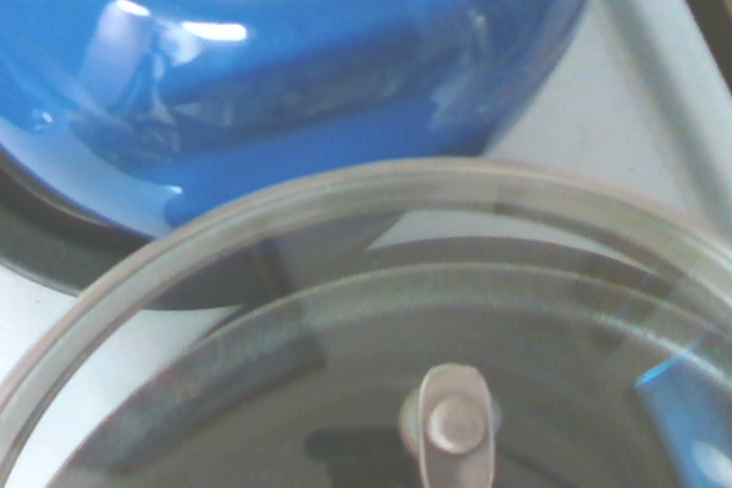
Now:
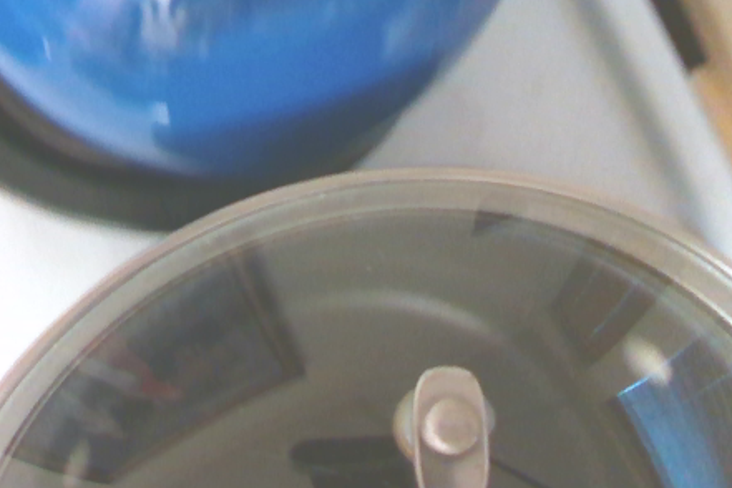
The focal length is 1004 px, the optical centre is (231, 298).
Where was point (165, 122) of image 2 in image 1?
[179, 199]
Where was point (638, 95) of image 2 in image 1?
[699, 153]
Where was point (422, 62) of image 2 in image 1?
[475, 133]
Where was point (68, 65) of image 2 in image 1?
[72, 139]
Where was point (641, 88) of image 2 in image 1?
[703, 146]
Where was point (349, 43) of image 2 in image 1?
[393, 116]
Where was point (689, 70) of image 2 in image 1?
out of view
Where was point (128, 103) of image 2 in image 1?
[140, 181]
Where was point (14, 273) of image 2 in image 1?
[12, 351]
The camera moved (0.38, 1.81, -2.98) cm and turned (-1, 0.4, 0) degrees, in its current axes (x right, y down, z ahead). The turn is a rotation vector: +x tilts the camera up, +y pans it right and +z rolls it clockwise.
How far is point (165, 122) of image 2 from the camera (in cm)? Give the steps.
Match in image 1: (179, 199)
Lens distortion: small
Without the rotation = (179, 199) rotated by (1, -0.4, 0) degrees = (172, 181)
Parallax in y = 181 - 122 = 59 px
Pixels from centre = 181 - 298 = -117 px
Depth = (focal length · move down - pixels from centre · move ahead) / parallax = (1004 · 1.81 - (-117) · (-2.98)) / 59 = (1817.24 - 348.66) / 59 = 1468.58 / 59 = 24.9 cm
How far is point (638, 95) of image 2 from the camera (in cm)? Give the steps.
Match in image 1: (699, 153)
Lens distortion: small
Without the rotation = (699, 153) rotated by (1, -0.4, 0) degrees = (692, 136)
Parallax in x = 692 - 638 = 54 px
Pixels from centre = 692 - 231 = 461 px
Depth = (focal length · move right - pixels from centre · move ahead) / parallax = (1004 · 0.38 - 461 · (-2.98)) / 54 = (381.52 - (-1373.78)) / 54 = 1755.3 / 54 = 32.5 cm
